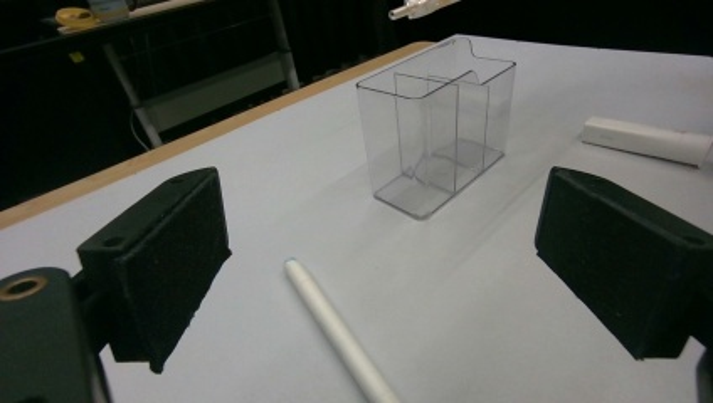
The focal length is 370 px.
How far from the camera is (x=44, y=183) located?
1677mm

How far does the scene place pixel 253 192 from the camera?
36.2cm

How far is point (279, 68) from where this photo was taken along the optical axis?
1982 millimetres

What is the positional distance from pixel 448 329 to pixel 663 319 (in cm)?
16.0

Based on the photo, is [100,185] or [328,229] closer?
[328,229]

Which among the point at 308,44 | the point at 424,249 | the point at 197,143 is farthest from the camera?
the point at 308,44

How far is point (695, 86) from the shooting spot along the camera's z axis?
0.40m

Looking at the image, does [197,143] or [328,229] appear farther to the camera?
[197,143]

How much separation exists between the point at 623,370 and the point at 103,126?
6.702ft

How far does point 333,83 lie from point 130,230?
1.990 ft

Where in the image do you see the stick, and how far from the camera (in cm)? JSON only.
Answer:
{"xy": [337, 331], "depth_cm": 21.1}

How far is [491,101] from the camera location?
0.949 ft

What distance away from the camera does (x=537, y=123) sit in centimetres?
38.9

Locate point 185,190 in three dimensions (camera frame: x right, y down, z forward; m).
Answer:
(-0.038, -0.003, 0.081)

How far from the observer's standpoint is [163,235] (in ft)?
0.23

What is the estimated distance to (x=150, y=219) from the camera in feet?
0.23

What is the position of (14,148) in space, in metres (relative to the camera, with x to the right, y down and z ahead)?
(-1.478, -0.231, 1.565)

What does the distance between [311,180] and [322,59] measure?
8.657 ft
